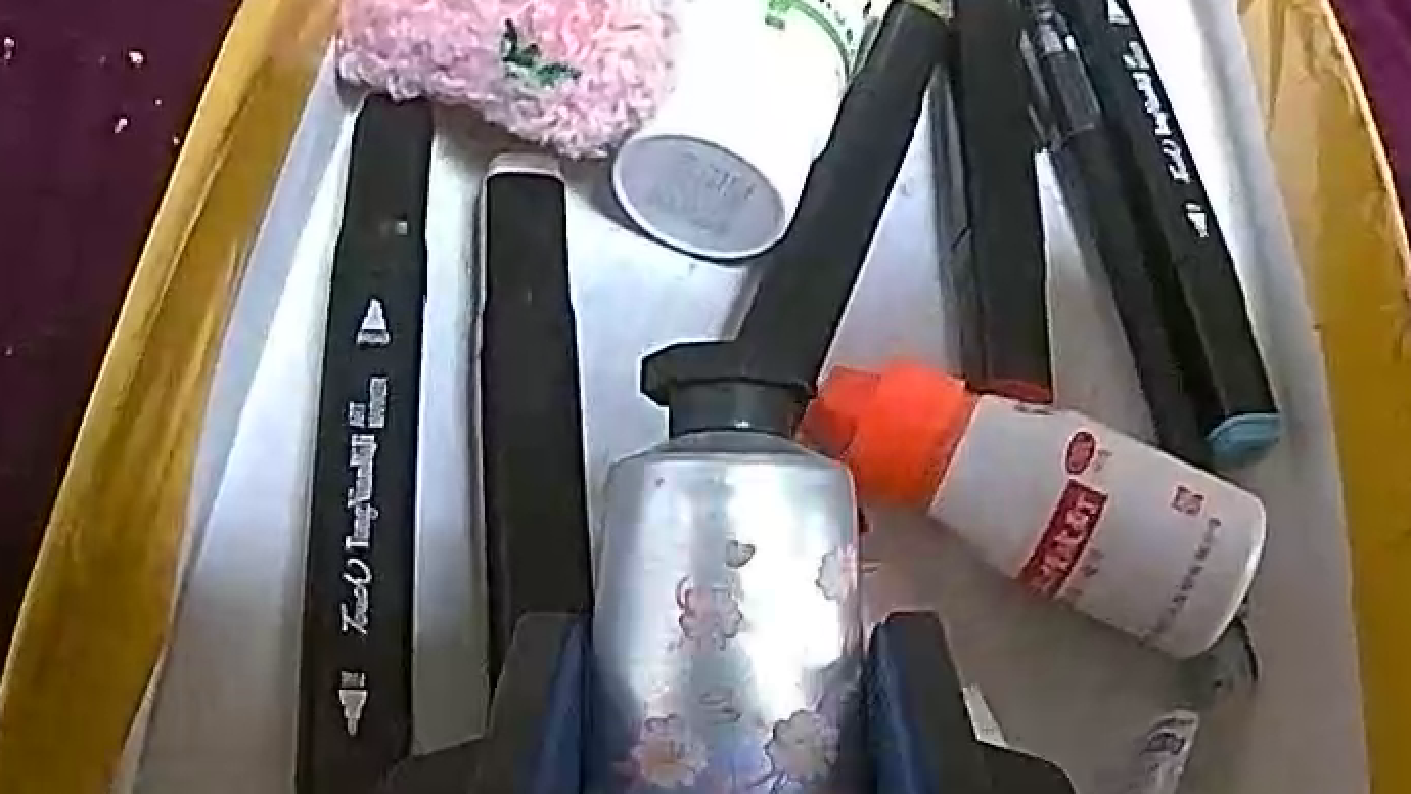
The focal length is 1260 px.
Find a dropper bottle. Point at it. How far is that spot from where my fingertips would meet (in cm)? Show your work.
Where the fingertips would meet: at (715, 665), depth ≈ 13.1 cm
Dropper bottle: at (1050, 500), depth ≈ 17.4 cm
Forward = object depth - fingertip depth = 17.4 - 13.1 = 4.3 cm
Right of the fingertips ≈ 4.8 cm
Down from the fingertips ≈ -1.2 cm
Straight-line distance = √(forward² + right² + down²) = √(4.3² + 4.8² + (-1.2)²) = 6.6 cm
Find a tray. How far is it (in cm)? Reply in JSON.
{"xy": [1367, 183], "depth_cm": 21.2}
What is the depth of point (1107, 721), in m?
0.180
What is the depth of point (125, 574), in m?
0.133
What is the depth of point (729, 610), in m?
0.110
